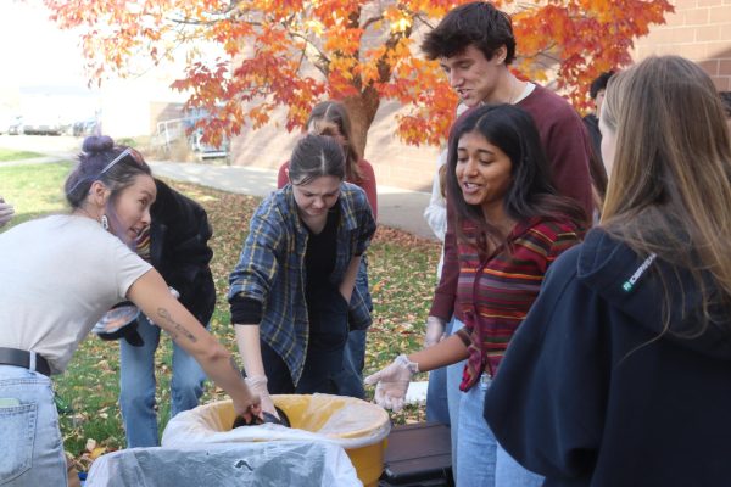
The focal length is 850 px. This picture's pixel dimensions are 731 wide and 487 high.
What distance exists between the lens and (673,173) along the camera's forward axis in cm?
138

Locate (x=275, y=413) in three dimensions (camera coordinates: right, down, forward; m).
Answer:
(-0.30, 0.57, 2.86)

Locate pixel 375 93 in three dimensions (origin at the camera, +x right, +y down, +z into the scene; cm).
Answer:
(11, -157, 887)

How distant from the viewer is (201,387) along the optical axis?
358 centimetres

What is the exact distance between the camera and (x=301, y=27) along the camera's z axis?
812 centimetres

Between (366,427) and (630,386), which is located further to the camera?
(366,427)

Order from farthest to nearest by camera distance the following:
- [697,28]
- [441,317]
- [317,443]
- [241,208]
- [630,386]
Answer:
1. [241,208]
2. [697,28]
3. [441,317]
4. [317,443]
5. [630,386]

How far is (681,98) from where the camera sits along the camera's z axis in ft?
4.65

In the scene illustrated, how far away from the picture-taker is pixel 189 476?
249 cm

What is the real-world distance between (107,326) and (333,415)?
3.17 ft

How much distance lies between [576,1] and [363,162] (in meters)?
2.99

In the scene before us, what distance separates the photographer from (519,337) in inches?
59.3

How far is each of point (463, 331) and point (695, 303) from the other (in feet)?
4.07

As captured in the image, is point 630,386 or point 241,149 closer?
point 630,386

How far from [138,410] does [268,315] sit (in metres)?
0.76

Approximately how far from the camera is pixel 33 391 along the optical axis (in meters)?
2.14

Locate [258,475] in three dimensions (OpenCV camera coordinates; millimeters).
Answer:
(-311, 677, 2484)

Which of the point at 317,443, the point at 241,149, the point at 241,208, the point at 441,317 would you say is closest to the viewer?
the point at 317,443

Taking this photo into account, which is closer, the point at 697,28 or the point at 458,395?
the point at 458,395

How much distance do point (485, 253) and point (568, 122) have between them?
0.62 m

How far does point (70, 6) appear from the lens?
7875 mm

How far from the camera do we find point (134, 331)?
3354 mm

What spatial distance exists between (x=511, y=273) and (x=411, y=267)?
6.53 metres
